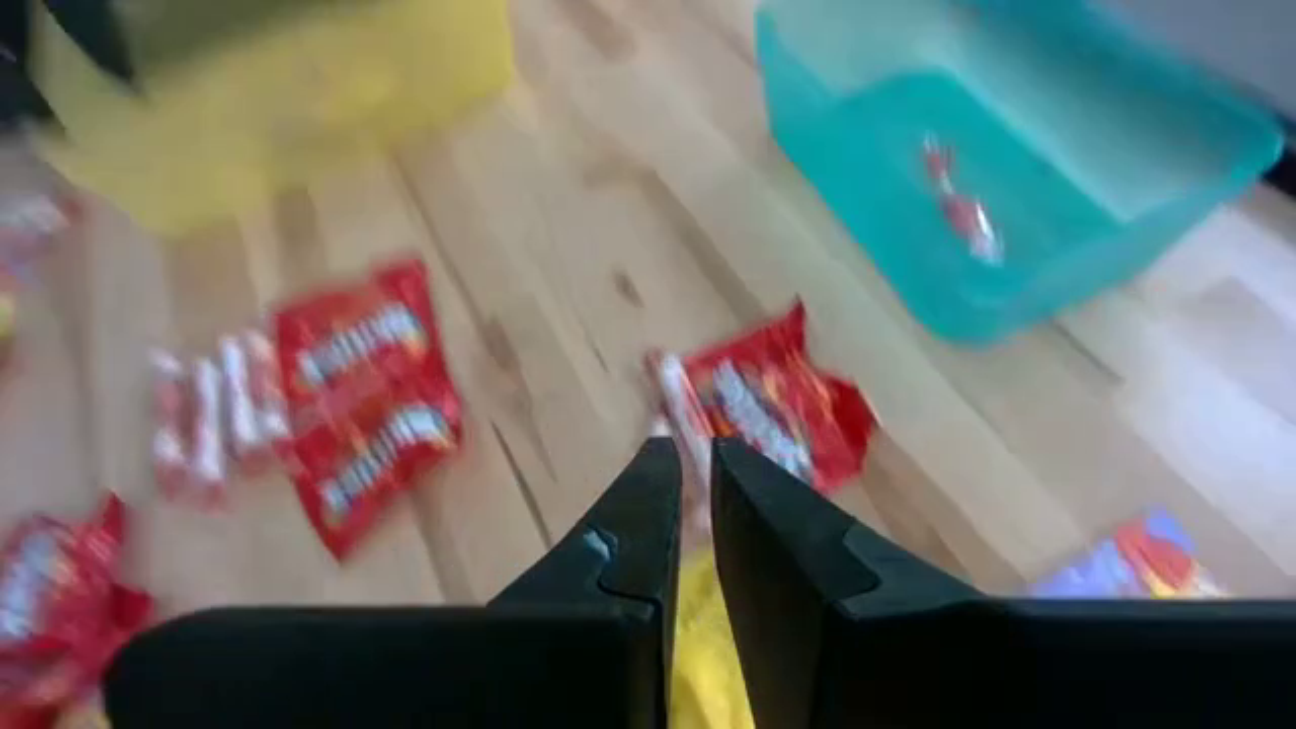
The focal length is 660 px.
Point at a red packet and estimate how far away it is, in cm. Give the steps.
Pixel: (776, 403)
Opposite edges: (738, 339), (835, 486)
Apparent span = sqrt((835 - 738)^2 + (486 - 339)^2) = 176 px
Real span: about 7.5 cm
Distance from the camera = focal length * real span / apparent span = 660 * 7.5 / 176 = 28.1 cm
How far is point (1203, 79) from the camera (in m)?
0.249
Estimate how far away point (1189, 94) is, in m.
0.255
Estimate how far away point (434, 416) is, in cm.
27.8
